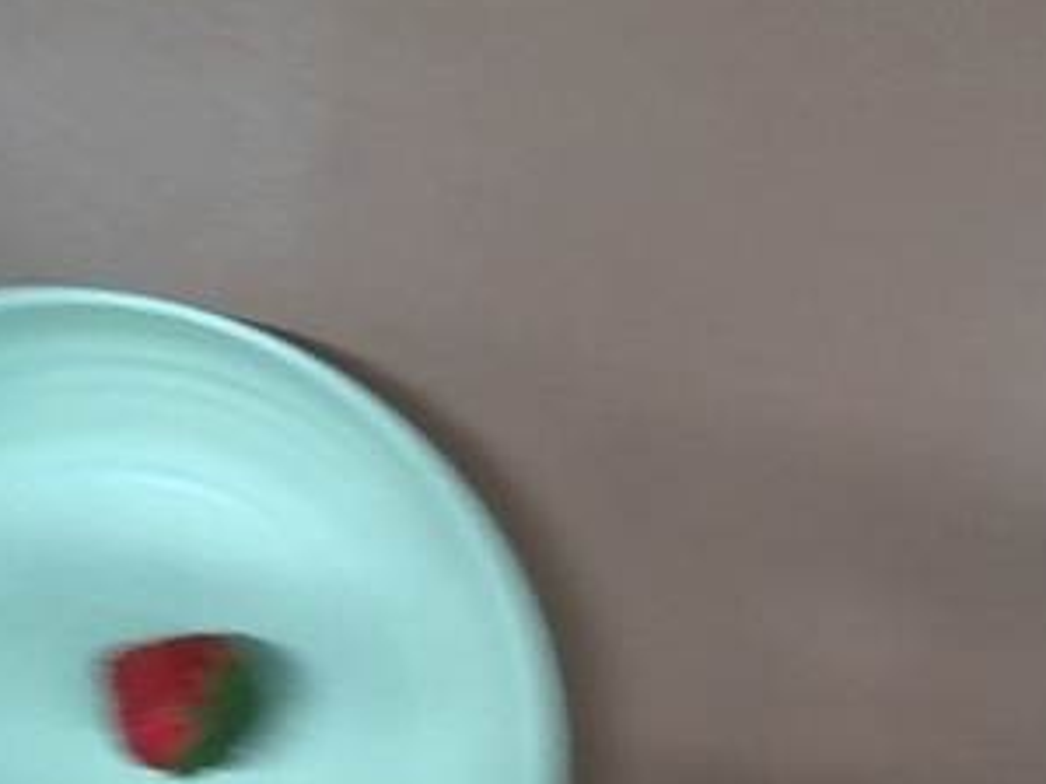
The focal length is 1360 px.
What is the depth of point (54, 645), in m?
0.307
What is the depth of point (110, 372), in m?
0.293
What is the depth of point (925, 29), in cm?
30.1
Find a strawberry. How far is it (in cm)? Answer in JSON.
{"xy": [183, 694], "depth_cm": 28.6}
